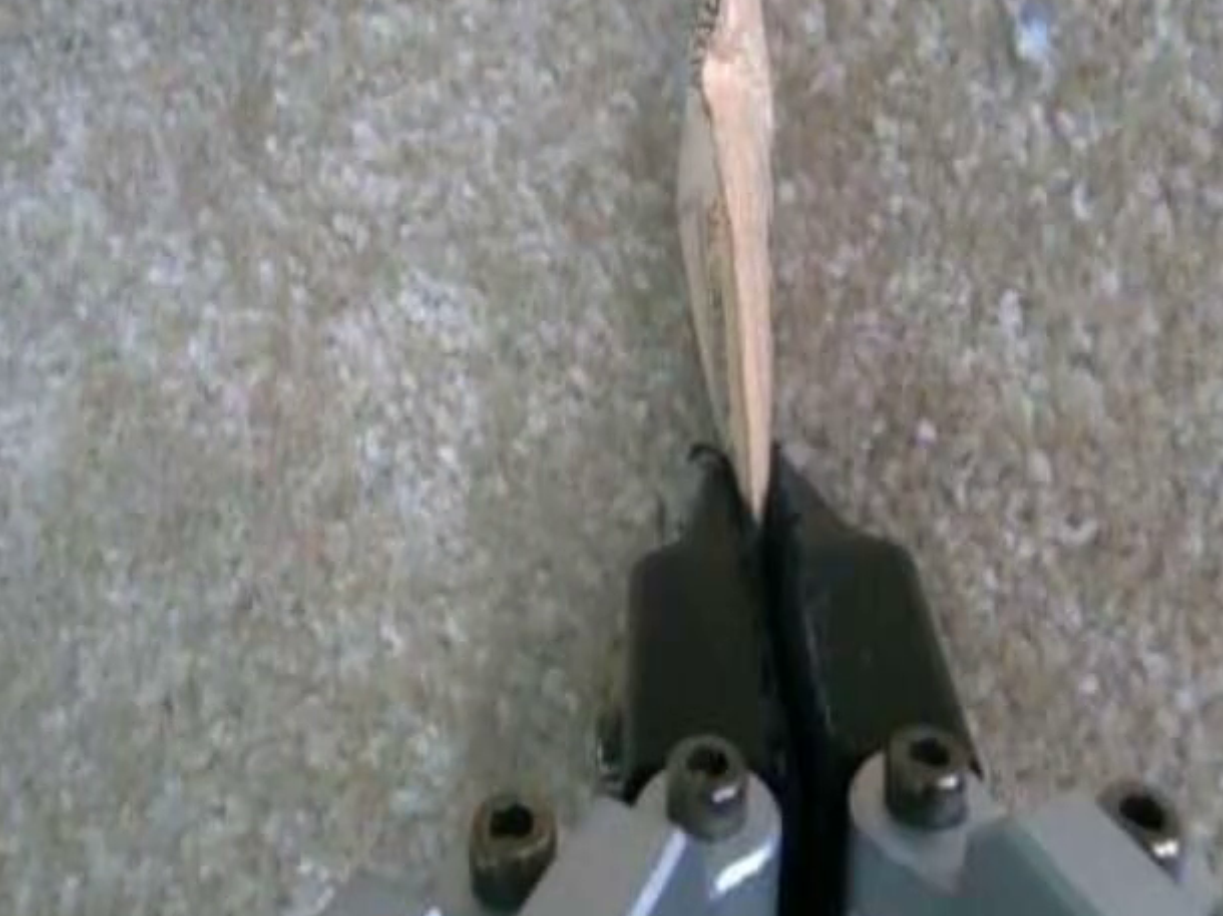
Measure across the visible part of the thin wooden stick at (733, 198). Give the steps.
Real size: about 1.3 cm
Edges: (678, 198), (772, 198)
Apparent size = 772 - 678 = 94 px
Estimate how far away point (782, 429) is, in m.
0.126
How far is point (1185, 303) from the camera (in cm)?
11.8
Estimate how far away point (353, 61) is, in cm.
15.6
